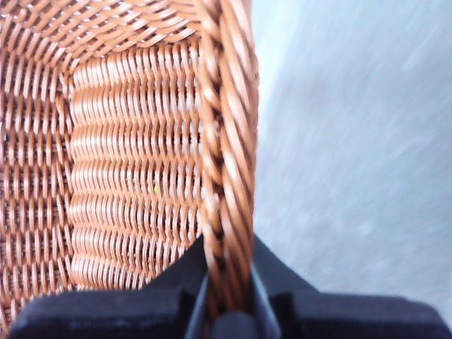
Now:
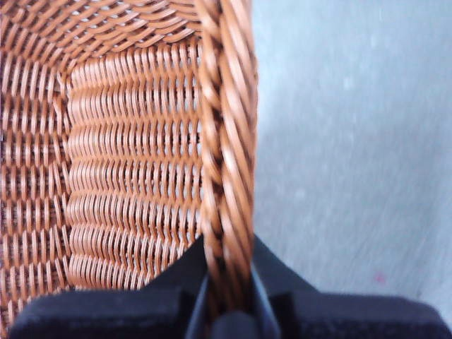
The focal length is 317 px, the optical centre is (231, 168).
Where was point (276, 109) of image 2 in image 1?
[321, 113]
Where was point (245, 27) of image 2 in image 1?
moved
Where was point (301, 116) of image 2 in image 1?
[356, 118]
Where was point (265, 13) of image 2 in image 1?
out of view
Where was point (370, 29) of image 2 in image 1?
out of view
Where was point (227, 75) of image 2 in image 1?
moved
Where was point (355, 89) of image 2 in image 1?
[425, 70]
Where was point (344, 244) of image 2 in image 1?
[441, 292]
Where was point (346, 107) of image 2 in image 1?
[416, 97]
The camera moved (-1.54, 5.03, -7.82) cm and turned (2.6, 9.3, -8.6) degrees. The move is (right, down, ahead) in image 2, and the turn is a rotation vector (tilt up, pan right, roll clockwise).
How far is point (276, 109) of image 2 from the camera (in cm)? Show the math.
In image 1: (321, 113)
Lens distortion: small
Corrected for the turn = (321, 113) rotated by (-2.6, -9.3, 8.6) degrees = (273, 139)
Parallax in y = 139 - 109 = 30 px
Pixels from centre = 139 - 168 = -29 px
Depth = (focal length * move down - pixels from centre * move ahead) / parallax = (317 * 5.03 - (-29) * (-7.82)) / 30 = (1594.51 - 226.78) / 30 = 1367.73 / 30 = 45.6 cm
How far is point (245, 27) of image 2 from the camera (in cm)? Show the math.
In image 1: it moved, so can't triangulate
Depth ~ 8.6 cm
